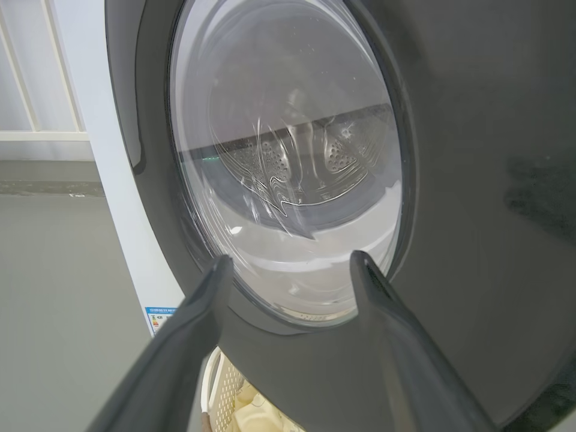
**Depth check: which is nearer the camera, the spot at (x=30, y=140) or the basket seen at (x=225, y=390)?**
The basket seen at (x=225, y=390).

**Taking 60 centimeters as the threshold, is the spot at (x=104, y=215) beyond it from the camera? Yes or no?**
Yes.

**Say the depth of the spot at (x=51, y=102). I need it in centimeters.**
About 119.0 centimeters.

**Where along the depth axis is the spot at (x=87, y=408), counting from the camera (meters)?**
About 0.511 meters.

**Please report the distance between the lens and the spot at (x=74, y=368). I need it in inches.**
About 22.6 inches.

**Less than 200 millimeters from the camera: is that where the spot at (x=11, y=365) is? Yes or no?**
No.

